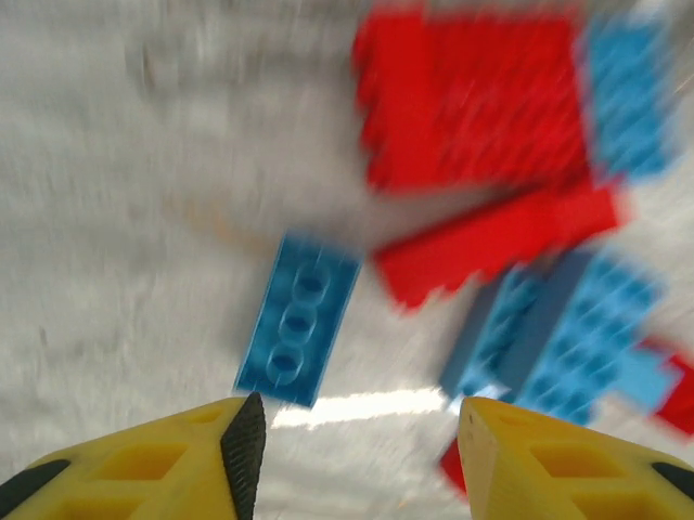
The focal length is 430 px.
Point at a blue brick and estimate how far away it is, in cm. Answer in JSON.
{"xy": [315, 275], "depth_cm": 16.0}
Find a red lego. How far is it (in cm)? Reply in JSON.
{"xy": [468, 96], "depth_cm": 15.8}
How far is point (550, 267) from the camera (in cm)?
16.6
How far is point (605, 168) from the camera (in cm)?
16.7
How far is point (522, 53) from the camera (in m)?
0.16
